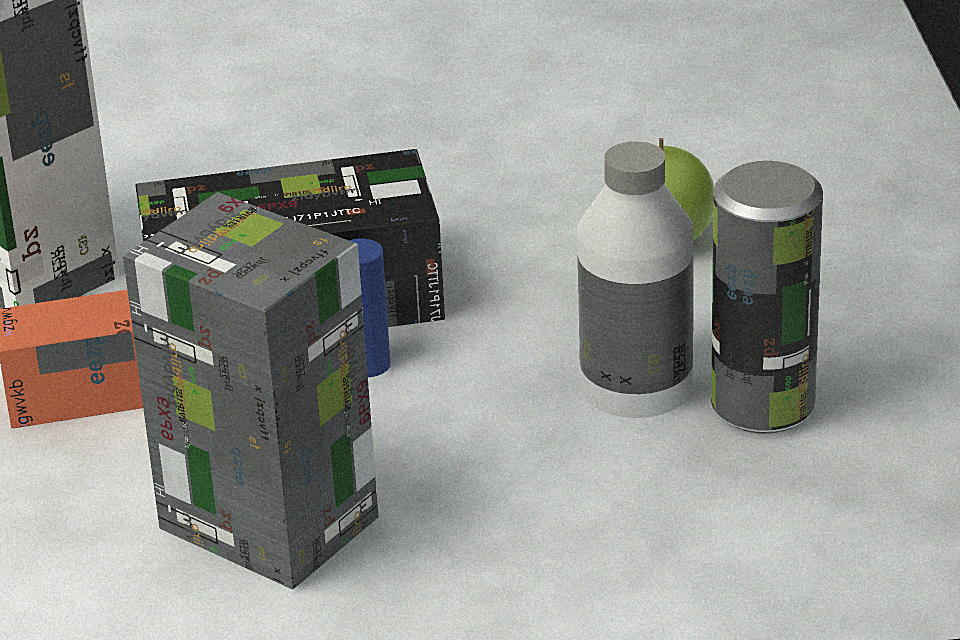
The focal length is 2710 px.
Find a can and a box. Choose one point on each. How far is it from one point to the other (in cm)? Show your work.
Can: pixel (765, 295), depth ≈ 132.1 cm
Box: pixel (254, 386), depth ≈ 122.5 cm
Offset in the image plane ≈ 24.5 cm
Depth offset = 132.1 - 122.5 = 9.6 cm
Straight-line distance = √(offset in the image plane² + depth offset²) = √(24.5² + 9.6²) = 26.3 cm
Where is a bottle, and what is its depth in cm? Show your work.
Position in the image: (635, 289)
Opposite edges: (635, 141), (635, 417)
Apparent span = 417 - 141 = 276 px
Actual span ≈ 14.5 cm
Distance from the camera = focal length × actual span / apparent span = 2710 × 14.5 / 276 = 142.4 cm
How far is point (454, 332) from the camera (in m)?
1.459
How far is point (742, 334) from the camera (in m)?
1.338
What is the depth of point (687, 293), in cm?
136.3
